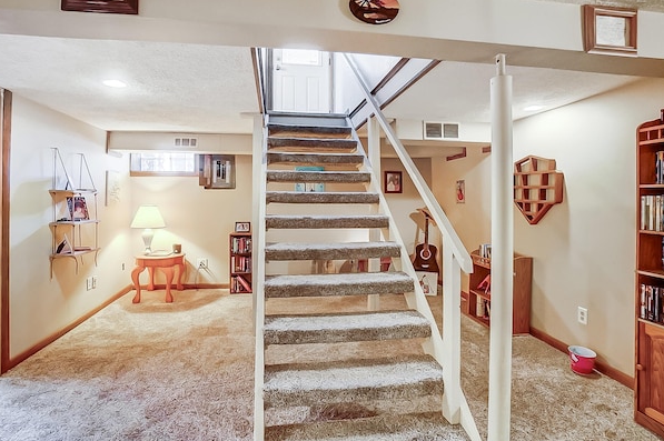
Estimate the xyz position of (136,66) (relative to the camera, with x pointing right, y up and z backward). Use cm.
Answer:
(-117, 93, -202)

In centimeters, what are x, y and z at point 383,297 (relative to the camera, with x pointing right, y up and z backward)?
(67, -101, -457)

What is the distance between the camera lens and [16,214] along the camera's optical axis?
260 centimetres

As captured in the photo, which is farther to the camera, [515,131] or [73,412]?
[515,131]

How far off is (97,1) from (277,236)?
400 centimetres

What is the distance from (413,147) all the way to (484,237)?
4.74 feet

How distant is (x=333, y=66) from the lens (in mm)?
5116

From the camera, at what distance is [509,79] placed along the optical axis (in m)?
1.53

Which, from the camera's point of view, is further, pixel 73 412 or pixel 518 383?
pixel 518 383

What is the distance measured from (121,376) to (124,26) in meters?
2.32

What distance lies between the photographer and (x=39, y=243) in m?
2.88

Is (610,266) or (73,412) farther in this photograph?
(610,266)

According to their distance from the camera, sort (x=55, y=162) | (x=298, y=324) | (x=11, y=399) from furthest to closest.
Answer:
(x=55, y=162) > (x=11, y=399) > (x=298, y=324)

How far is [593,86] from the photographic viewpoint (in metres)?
2.40

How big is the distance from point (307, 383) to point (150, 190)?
423cm

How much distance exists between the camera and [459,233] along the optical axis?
15.0 feet

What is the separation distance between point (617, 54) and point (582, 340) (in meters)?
2.27

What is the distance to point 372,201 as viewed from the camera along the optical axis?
264cm

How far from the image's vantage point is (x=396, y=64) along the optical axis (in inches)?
102

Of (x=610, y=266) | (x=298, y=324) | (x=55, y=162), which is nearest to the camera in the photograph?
(x=298, y=324)

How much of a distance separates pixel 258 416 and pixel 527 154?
3.23 meters

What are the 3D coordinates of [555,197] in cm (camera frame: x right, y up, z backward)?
(189, 20, -296)

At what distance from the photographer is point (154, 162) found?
189 inches
